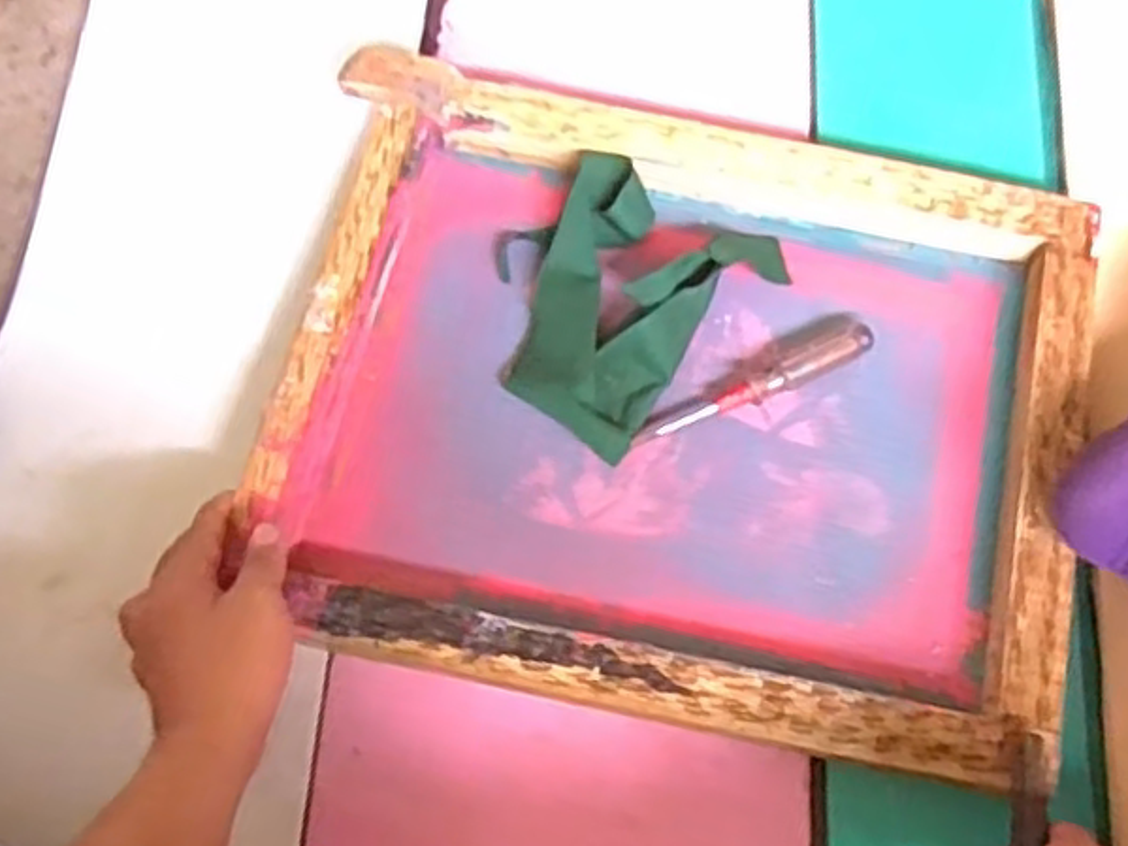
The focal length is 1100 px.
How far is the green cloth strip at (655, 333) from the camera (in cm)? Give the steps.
Opposite edges: (767, 235), (603, 461)
Real span ≈ 17.7 cm
Span in pixels = sqrt((767 - 603)^2 + (461 - 235)^2) = 279 px
Distance from the camera = focal length * real span / span in pixels = 1100 * 17.7 / 279 = 69.8 cm
